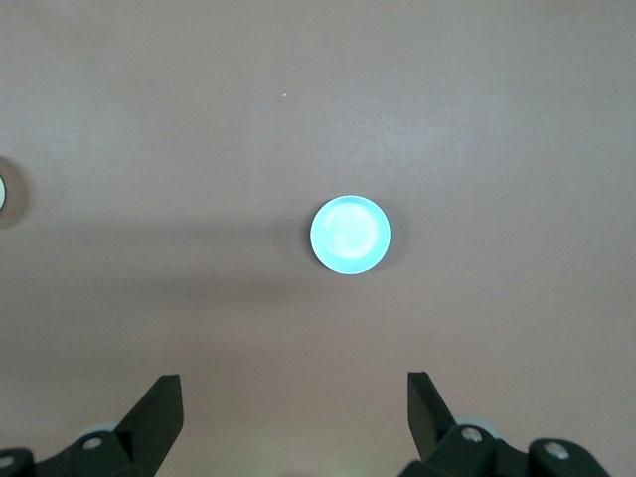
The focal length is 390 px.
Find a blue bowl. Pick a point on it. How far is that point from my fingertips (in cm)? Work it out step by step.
Where the fingertips would meet: pixel (295, 380), depth ≈ 16.4 cm
Blue bowl: pixel (350, 235), depth ≈ 62.2 cm
Ahead = object depth - fingertip depth = 62.2 - 16.4 = 45.8 cm
Right of the fingertips ≈ 5.9 cm
Down from the fingertips ≈ -6.8 cm
Distance = √(ahead² + right² + down²) = √(45.8² + 5.9² + (-6.8)²) = 46.7 cm
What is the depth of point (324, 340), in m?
0.66
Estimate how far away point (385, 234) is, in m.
0.60
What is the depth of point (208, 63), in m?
0.59
